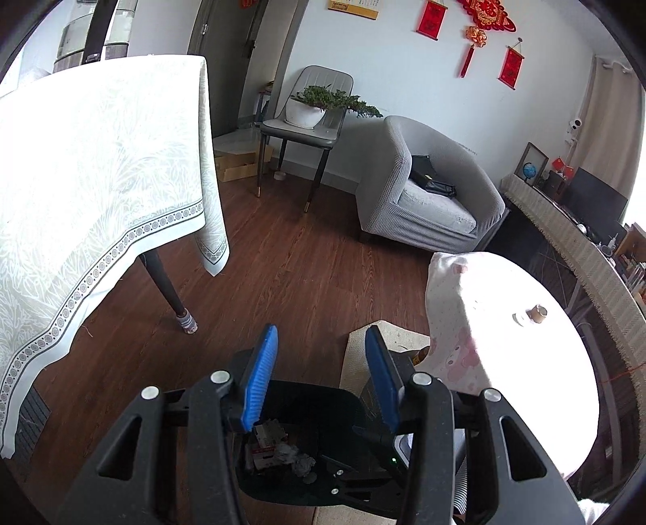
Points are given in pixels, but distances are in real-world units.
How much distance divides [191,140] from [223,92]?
7.502ft

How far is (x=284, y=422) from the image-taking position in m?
0.558

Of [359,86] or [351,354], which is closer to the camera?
[351,354]

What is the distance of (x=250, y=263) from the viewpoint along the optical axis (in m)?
0.980

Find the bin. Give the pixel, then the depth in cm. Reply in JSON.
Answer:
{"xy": [347, 408], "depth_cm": 42.3}

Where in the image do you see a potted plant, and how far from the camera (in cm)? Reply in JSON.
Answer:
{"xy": [318, 105], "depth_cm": 104.2}

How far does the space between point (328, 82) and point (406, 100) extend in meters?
0.510

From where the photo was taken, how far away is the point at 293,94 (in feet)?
4.123

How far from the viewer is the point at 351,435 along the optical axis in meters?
0.394

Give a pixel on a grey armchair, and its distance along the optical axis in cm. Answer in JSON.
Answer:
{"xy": [427, 201], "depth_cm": 105.2}

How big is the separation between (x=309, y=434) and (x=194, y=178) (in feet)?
2.109

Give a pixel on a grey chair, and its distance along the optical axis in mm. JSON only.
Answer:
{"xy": [306, 133], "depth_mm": 1130}

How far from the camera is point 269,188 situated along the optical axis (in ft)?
4.881

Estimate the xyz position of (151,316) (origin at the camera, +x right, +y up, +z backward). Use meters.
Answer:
(-0.562, -0.161, -0.673)

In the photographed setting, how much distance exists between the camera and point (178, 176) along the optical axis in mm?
303

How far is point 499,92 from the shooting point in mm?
1012

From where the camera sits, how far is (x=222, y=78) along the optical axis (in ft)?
5.569

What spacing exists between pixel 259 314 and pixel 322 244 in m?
0.507

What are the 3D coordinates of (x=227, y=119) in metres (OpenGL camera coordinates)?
(-0.986, 1.558, -2.134)

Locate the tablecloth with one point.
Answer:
[101,181]

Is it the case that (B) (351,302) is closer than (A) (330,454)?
No

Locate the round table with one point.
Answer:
(525,363)

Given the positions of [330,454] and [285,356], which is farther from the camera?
[285,356]
